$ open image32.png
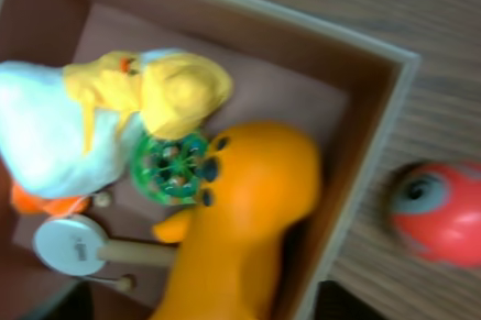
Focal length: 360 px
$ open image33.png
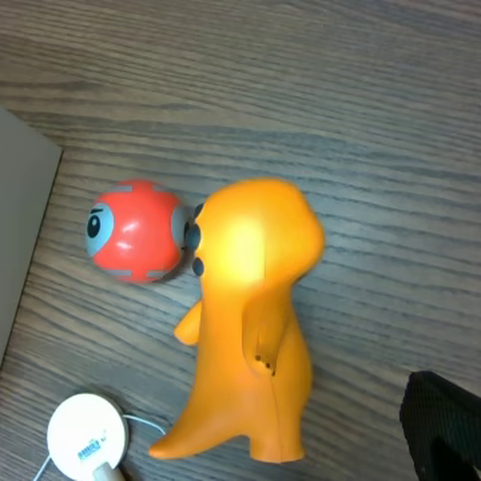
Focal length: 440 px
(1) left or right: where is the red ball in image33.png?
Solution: left
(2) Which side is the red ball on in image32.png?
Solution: right
